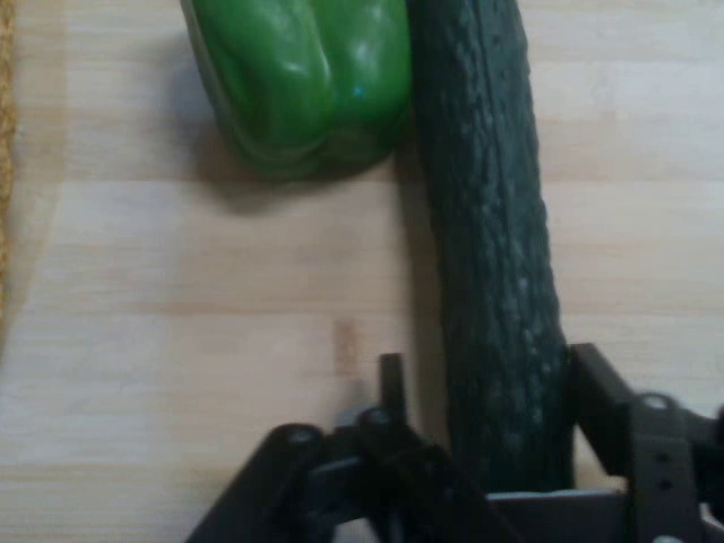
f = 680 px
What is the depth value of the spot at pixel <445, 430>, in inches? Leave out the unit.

8.5

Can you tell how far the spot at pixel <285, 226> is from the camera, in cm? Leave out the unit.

23.5

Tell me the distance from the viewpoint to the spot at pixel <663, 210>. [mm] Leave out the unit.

239

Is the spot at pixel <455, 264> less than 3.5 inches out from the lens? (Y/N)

N.

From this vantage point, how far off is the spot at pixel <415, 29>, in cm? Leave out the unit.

21.4

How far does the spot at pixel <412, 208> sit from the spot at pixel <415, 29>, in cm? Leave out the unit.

5.8

